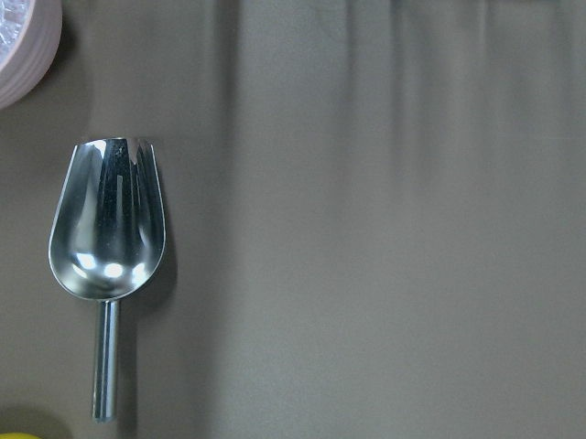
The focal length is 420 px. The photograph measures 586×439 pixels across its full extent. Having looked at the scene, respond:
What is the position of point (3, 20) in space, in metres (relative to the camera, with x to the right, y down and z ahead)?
(-0.241, -0.164, 0.349)

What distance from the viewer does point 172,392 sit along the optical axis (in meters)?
0.39

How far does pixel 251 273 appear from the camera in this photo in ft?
1.28

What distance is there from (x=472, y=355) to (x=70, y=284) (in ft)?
1.17

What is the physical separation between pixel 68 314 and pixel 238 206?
186 mm

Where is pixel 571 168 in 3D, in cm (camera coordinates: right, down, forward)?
(25.7, -4.6, 39.1)

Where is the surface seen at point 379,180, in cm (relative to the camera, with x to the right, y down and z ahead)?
(7.9, -3.5, 39.2)

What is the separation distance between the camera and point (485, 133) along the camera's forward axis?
392 millimetres

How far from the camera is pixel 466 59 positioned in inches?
15.51

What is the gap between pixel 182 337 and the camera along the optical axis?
39.0cm

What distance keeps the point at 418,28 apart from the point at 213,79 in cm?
19.7

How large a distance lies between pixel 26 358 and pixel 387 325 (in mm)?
336

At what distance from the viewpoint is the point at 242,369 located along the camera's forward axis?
389mm

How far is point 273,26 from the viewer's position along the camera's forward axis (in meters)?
0.40

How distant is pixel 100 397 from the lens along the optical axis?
0.33 metres

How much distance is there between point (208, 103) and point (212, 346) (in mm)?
225

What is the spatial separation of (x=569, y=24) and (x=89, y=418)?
577mm

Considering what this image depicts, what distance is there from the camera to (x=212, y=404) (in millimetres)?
388
